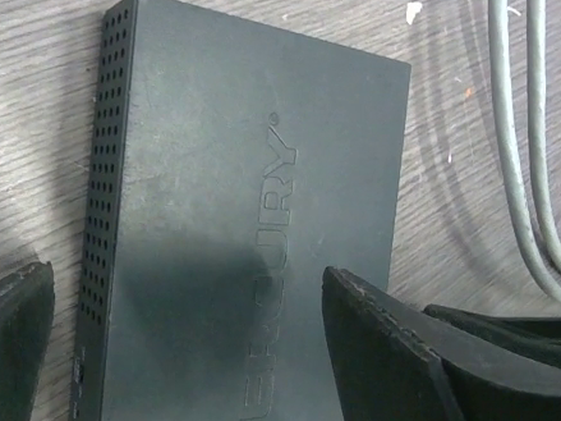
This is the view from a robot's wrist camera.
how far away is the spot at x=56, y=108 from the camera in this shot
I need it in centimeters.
Close to 14.7 cm.
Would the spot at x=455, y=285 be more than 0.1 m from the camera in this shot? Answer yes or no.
yes
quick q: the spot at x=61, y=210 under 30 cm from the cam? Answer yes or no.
yes
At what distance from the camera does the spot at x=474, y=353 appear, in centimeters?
Depth: 9.1 cm.
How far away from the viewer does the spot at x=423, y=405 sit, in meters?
Looks like 0.089 m.
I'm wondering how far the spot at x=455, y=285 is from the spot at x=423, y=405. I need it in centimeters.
Roughly 17.6 cm.
